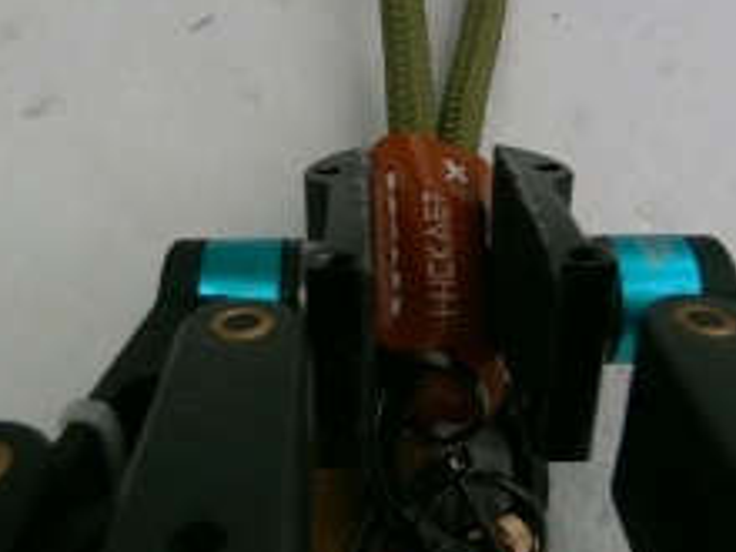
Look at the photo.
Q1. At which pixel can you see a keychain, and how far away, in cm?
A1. (426, 245), 8.5 cm

